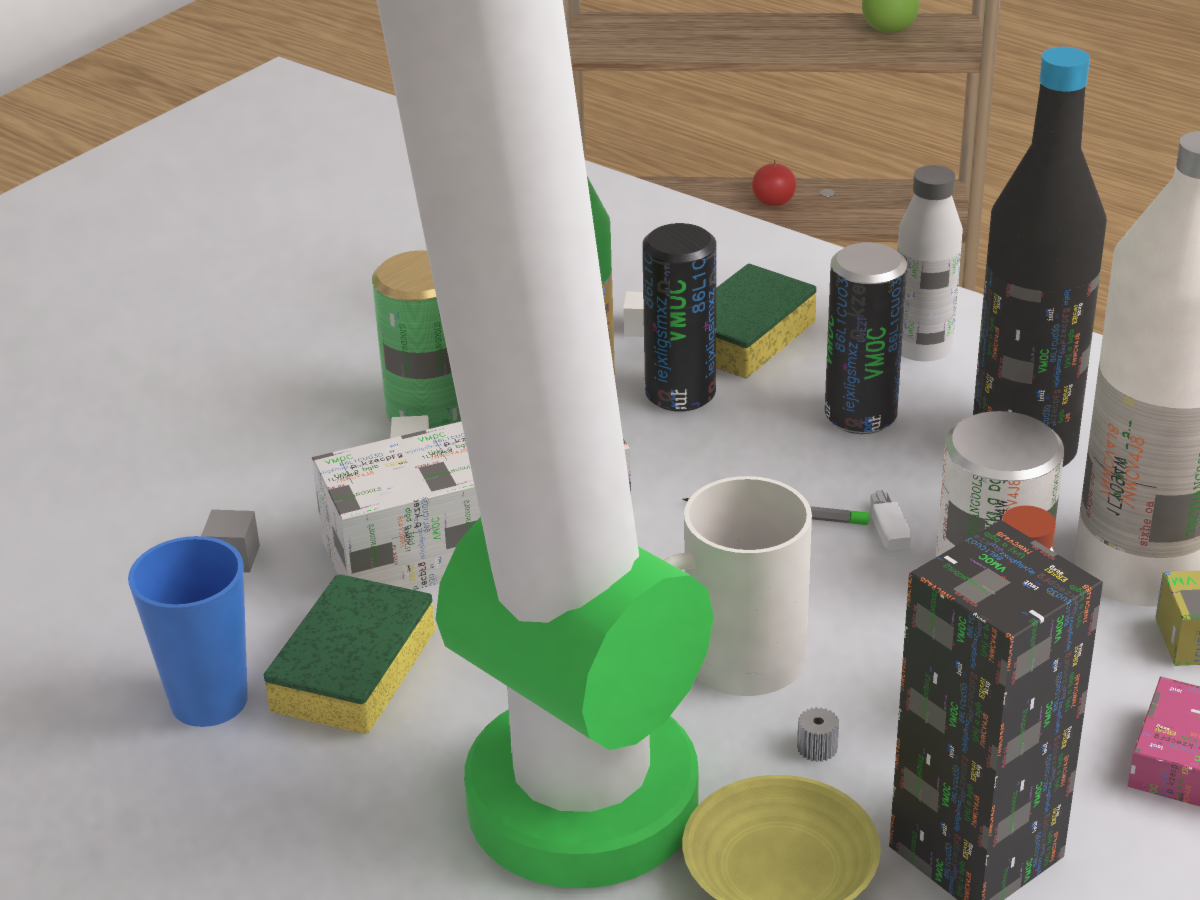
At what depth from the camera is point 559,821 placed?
1172 millimetres

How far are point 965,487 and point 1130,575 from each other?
0.130 meters

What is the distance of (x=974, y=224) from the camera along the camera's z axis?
9.907 ft

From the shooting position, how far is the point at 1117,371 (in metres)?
1.286

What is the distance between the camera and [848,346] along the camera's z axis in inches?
58.51

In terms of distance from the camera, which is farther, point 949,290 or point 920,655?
point 949,290

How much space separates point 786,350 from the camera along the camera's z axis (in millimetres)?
1624

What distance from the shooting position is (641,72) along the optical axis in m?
4.164

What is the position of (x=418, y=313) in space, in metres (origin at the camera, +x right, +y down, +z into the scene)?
(-0.128, -0.096, 1.480)

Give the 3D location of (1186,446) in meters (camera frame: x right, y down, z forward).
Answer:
(0.359, -0.002, 1.290)

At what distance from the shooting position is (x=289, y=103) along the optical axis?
2002 mm

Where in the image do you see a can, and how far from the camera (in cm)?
(864,337), 147.7 cm

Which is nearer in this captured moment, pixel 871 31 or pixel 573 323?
pixel 573 323

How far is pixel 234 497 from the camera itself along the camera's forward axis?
58.59 inches

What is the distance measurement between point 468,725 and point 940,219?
1.757 ft

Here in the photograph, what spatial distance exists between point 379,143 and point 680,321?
527 millimetres

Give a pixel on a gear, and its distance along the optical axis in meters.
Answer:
[818, 734], 1.242 meters

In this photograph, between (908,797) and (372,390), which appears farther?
(372,390)

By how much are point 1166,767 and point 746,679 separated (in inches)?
10.00
